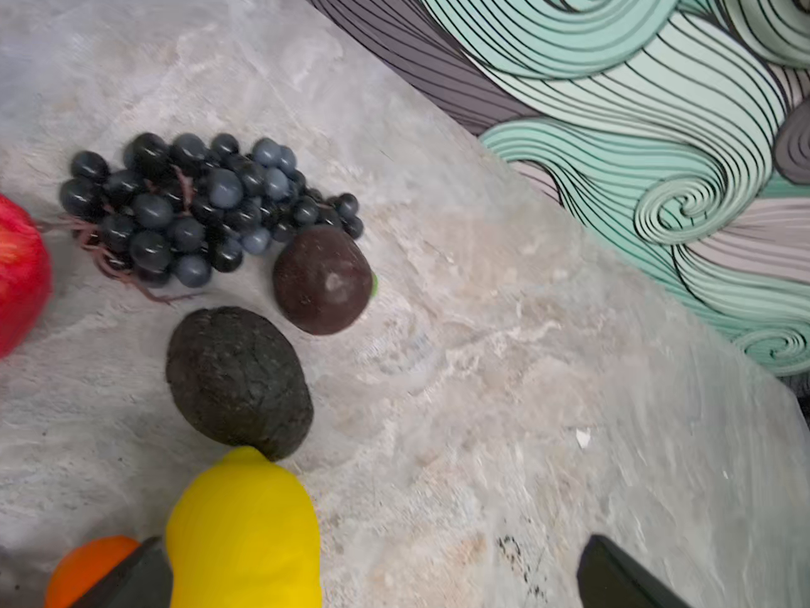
**Suppose a sheet of paper hides the photo's left half. Would most of the yellow lemon at [243, 534] be hidden?**
Yes

**If the yellow lemon at [243, 534] is the target, is a leftward correction in the camera view the wrong move?**
No

